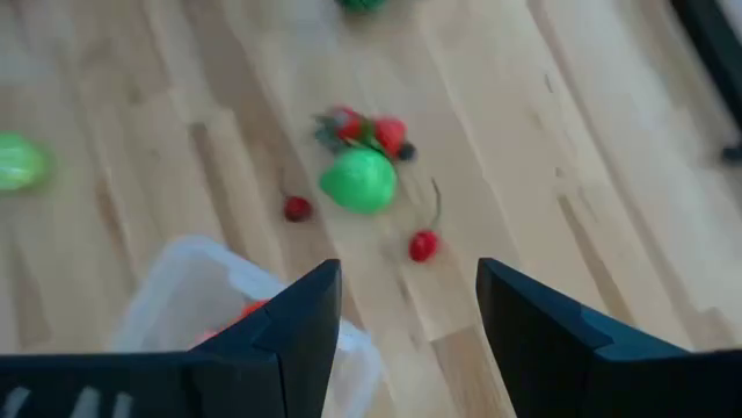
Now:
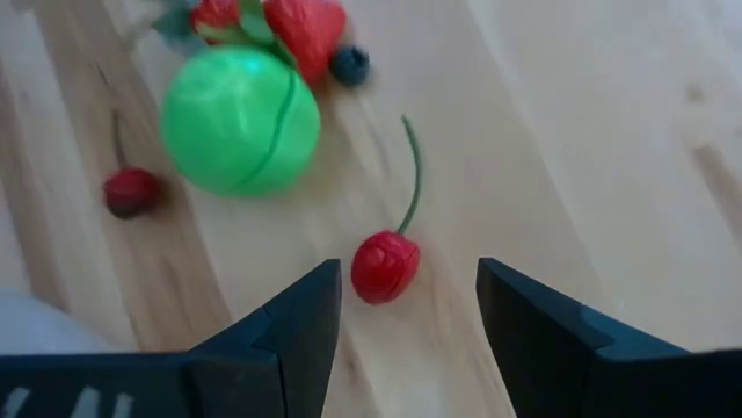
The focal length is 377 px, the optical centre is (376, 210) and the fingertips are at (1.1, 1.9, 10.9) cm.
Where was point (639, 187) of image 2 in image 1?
[536, 213]
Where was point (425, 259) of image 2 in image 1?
[442, 242]
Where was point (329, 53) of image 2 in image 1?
[400, 148]
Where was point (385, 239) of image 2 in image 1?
[424, 233]
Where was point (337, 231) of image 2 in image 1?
[400, 230]
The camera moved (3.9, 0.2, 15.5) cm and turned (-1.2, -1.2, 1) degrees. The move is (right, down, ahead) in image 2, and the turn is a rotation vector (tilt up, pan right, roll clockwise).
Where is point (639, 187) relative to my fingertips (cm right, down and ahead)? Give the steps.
In image 1: (536, 213)
Lens distortion: small
With the camera's turn undone = (536, 213) rotated by (1.2, 1.2, -1) degrees = (545, 202)
Shift in x = 545 - 639 = -94 px
Pixels from centre = 545 - 376 = 169 px
Depth = (focal length * move right - pixels from centre * move ahead) / shift = (377 * 3.9 - 169 * 15.5) / (-94) = (1470.3 - 2619.5) / (-94) = -1149.2 / (-94) = 12.2 cm
Right of the camera = (x - centre x) * depth / focal length = (639 - 376) * 12.2 / 377 = 8.5 cm
Down from the camera = (y - centre y) * depth / focal length = (187 - 210) * 12.2 / 377 = -0.7 cm
From the fingertips = (right, down, depth) - fingertips = (8.5, -0.7, 12.2) - (1.1, 1.9, 10.9) = (7.4, -2.6, 1.3) cm
Between the fingers? no
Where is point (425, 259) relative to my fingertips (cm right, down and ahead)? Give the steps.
In image 1: (442, 242)
Lens distortion: small
With the camera's turn undone = (442, 242) rotated by (1.2, 1.2, -1) degrees = (451, 233)
Shift in x = 451 - 425 = 26 px
Pixels from centre = 451 - 376 = 75 px
Depth = (focal length * move right - pixels from centre * move ahead) / shift = (377 * 3.9 - 75 * 15.5) / 26 = (1470.3 - 1162.5) / 26 = 307.8 / 26 = 11.8 cm
Right of the camera = (x - centre x) * depth / focal length = (425 - 376) * 11.8 / 377 = 1.5 cm
Down from the camera = (y - centre y) * depth / focal length = (259 - 210) * 11.8 / 377 = 1.5 cm
From the fingertips = (right, down, depth) - fingertips = (1.5, 1.5, 11.8) - (1.1, 1.9, 10.9) = (0.4, -0.4, 0.9) cm
Between the fingers? maybe
